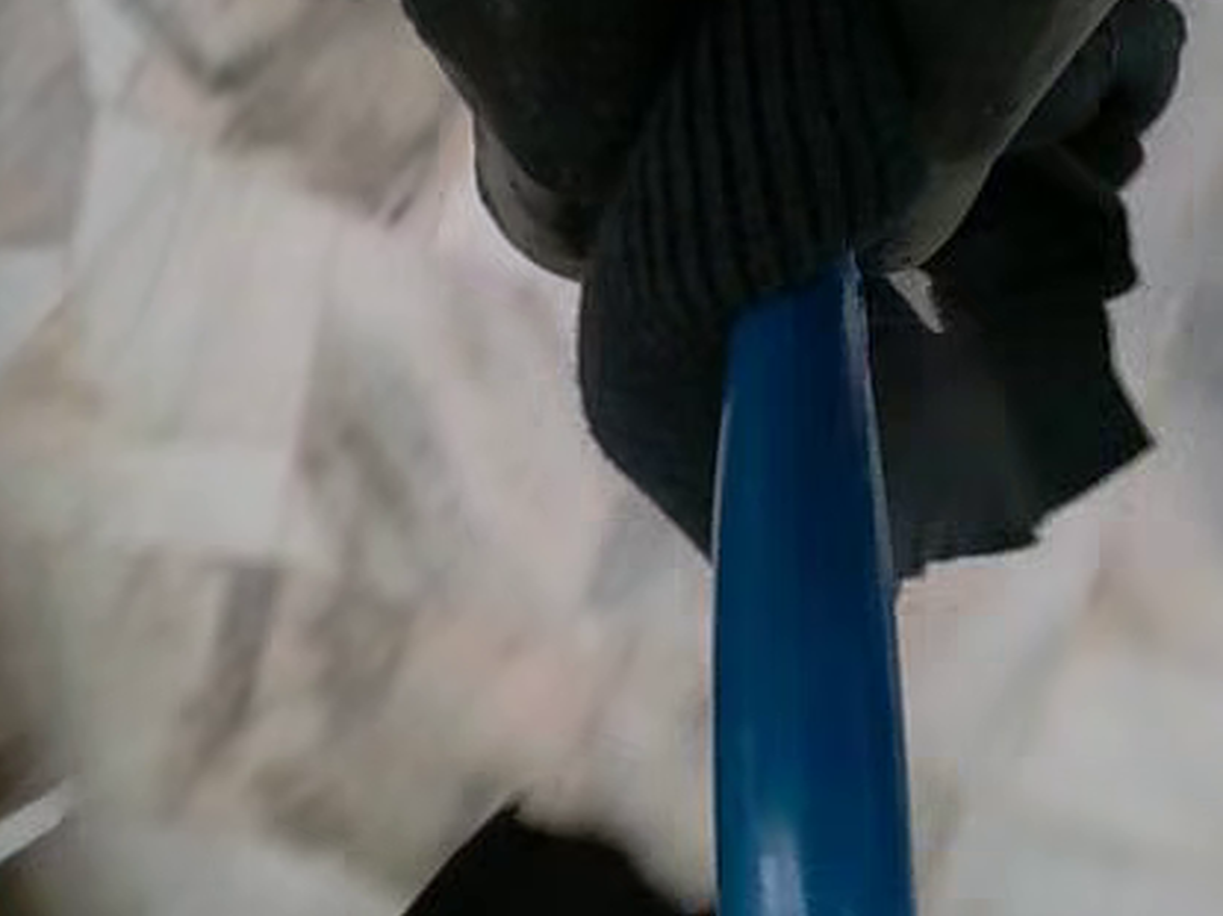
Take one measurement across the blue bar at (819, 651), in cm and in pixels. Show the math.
Real size ~ 1.0 cm
Edge pixels: (716, 658), (893, 647)
Size in pixels = sqrt((893 - 716)**2 + (658 - 647)**2) = 177 px
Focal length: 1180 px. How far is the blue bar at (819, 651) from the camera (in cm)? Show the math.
Distance from the camera = focal length * real size / size in pixels = 1180 * 1.0 / 177 = 6.7 cm
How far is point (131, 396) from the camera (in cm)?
114.6
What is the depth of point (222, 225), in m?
1.071
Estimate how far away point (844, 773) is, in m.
0.064
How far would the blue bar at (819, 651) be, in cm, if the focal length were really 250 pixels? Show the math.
Distance from the camera = focal length * real size / size in pixels = 250 * 1.0 / 177 = 1.4 cm
